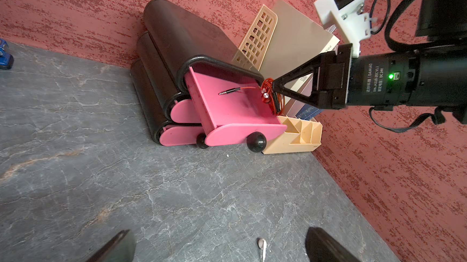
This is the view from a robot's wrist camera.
Horizontal alignment with the white earbud @ x=261, y=243 requires moving which way, left or right?
Answer: Right.
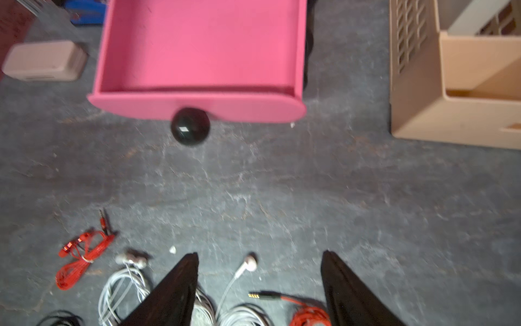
Horizontal alignment with the black knob @ x=190, y=121 requires moving which way, left or right?
Answer: Left.
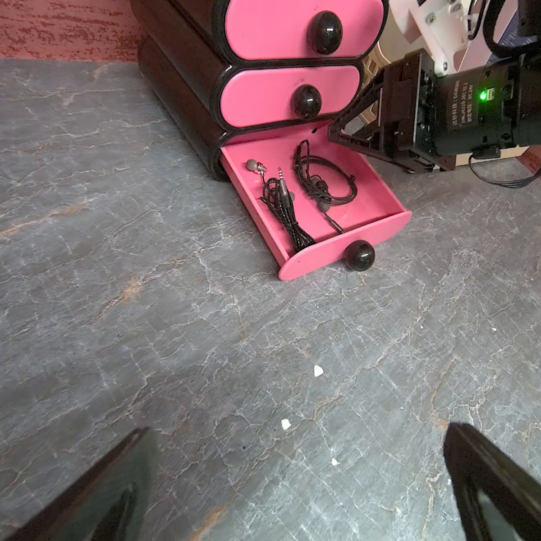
Horizontal alignment with the top drawer @ x=256, y=30 requires moving which way, left or right?
Answer: Left.
